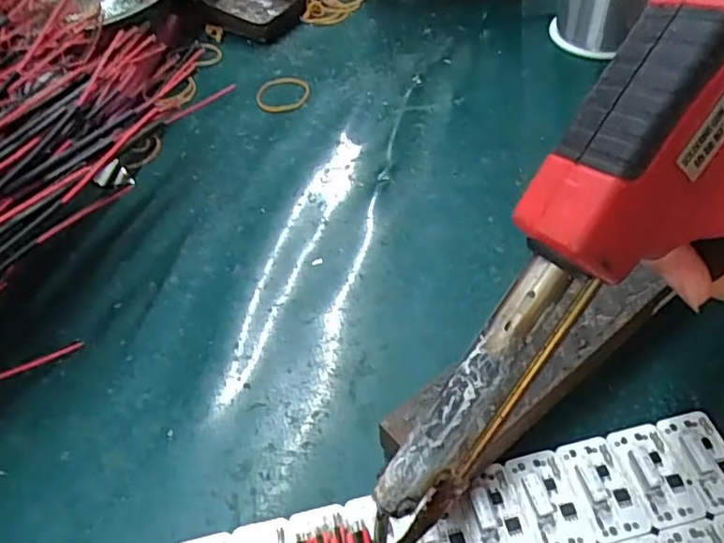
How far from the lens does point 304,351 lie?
0.833 ft

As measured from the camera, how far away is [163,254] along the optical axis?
0.985 ft

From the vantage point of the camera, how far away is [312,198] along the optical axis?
317mm

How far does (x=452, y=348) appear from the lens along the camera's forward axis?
250 millimetres

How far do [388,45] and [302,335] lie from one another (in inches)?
9.63

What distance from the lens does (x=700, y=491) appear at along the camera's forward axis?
0.21 meters

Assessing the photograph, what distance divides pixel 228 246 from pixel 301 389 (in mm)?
92

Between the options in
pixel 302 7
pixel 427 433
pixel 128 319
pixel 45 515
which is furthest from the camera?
pixel 302 7

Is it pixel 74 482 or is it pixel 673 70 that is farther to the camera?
pixel 74 482

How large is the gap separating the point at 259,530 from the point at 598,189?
156 mm

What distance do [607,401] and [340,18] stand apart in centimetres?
34.5

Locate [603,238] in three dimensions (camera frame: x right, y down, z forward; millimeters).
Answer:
(58, -8, 144)

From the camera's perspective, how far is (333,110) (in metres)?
0.37

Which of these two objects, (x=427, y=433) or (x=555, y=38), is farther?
(x=555, y=38)

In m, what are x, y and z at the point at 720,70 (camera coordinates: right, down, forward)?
(0.083, -0.046, 0.137)

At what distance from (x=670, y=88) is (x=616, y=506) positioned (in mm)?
140

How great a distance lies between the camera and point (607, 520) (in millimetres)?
202

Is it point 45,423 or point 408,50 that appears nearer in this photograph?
point 45,423

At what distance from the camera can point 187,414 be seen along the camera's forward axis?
0.782 ft

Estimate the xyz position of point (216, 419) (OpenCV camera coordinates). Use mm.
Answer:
(-58, 59, 237)

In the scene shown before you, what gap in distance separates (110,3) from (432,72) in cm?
26.2

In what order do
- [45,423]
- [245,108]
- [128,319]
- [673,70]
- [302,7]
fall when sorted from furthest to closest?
1. [302,7]
2. [245,108]
3. [128,319]
4. [45,423]
5. [673,70]

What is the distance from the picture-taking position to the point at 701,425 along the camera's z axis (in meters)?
0.22
